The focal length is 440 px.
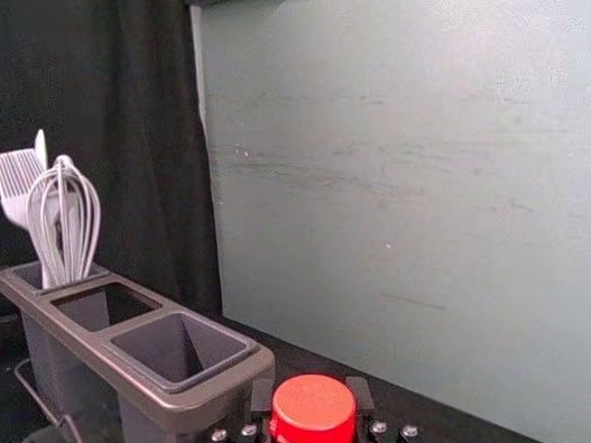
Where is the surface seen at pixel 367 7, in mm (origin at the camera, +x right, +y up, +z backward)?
(108, 324, -676)

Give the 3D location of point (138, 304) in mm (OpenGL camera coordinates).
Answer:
(-100, -53, -276)

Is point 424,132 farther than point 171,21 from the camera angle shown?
No

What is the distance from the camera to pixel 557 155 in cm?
57.1

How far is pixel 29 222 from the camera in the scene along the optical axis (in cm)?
29.0

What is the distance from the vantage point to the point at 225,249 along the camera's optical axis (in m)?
0.994

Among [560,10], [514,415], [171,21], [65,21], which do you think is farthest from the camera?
[171,21]

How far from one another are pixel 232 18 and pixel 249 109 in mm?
170

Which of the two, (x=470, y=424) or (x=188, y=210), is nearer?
(x=470, y=424)

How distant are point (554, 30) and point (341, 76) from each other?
0.301 metres

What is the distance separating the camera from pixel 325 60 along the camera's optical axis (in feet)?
2.427

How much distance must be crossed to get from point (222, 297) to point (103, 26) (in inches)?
24.28

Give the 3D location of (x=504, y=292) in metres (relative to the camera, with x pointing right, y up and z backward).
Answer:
(0.304, -0.104, -0.650)

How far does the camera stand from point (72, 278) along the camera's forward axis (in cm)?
30.6

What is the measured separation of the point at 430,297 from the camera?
2.371 feet

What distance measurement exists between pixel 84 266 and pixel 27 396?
226 millimetres

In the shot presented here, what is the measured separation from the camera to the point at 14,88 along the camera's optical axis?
29.40 inches

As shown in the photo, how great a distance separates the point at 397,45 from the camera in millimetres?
662

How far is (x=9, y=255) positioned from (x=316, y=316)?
595 millimetres

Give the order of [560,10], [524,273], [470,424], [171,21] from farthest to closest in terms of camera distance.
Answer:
[171,21], [524,273], [560,10], [470,424]

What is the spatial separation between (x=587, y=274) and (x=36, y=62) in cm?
92.1

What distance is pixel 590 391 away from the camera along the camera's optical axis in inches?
24.07

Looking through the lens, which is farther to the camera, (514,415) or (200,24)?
(200,24)
